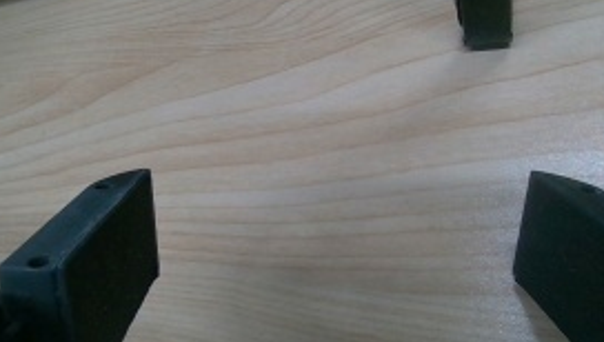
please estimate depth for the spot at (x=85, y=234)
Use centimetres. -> Approx. 7 cm.
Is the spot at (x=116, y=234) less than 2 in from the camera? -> No.
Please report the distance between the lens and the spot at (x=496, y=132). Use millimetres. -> Approx. 167 mm.
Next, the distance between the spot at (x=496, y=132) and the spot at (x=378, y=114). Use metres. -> Approx. 0.04 m.
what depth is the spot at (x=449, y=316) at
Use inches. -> Approx. 6 in.
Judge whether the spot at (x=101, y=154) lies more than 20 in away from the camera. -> No.
